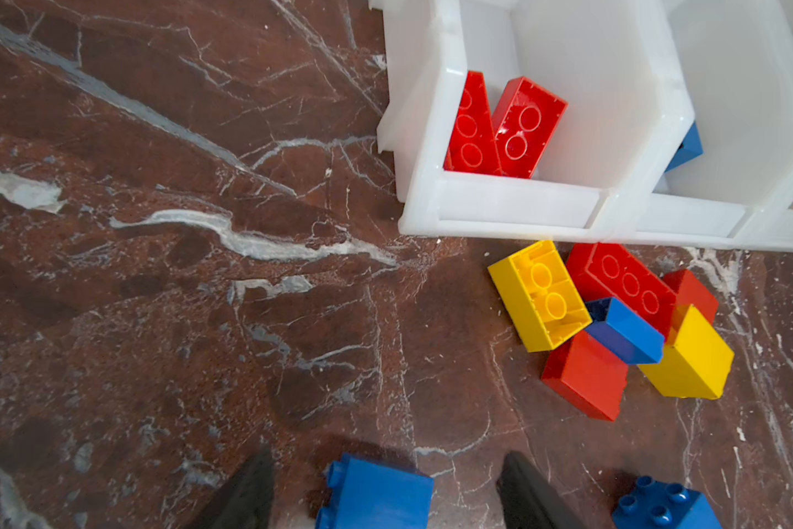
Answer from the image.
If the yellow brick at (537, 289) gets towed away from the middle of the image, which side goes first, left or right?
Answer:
right
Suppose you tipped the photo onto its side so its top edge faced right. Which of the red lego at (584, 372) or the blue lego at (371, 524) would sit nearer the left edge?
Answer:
the blue lego
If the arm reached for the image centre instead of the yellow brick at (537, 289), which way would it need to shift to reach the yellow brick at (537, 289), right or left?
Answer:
right
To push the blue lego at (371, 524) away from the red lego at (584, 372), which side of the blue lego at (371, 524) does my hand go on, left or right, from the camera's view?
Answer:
right
